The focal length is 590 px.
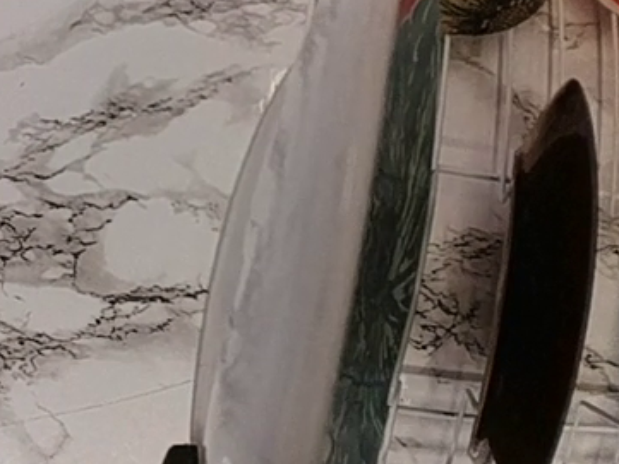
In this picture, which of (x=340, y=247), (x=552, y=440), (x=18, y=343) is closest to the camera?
(x=340, y=247)

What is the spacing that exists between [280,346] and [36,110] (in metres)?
0.27

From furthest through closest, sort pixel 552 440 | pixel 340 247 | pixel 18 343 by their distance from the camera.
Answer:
pixel 18 343
pixel 552 440
pixel 340 247

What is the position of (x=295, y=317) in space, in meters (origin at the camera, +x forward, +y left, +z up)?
(0.062, 0.001, -0.009)

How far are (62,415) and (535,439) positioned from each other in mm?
229

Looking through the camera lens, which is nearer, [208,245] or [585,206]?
[585,206]

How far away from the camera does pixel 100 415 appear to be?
273 mm

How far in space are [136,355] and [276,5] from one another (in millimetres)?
189

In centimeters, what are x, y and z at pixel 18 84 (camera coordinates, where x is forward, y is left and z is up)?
(28.0, 15.4, 7.8)

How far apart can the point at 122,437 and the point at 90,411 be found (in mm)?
21

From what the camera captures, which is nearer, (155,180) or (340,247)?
(340,247)

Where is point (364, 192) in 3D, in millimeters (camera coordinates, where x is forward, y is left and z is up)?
(64, -6, 4)

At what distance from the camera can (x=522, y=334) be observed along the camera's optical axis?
0.15 metres

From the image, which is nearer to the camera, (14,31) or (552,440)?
(552,440)

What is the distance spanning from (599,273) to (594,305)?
1.7cm

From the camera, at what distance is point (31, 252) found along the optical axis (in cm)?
27.7

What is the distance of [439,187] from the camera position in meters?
0.28

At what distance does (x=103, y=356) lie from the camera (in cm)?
27.5

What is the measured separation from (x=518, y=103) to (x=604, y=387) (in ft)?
0.51

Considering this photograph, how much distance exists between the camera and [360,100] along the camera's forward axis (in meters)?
0.06

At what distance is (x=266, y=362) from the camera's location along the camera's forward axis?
0.06 m

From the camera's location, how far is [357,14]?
0.07 meters

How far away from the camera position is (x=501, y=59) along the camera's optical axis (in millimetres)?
287
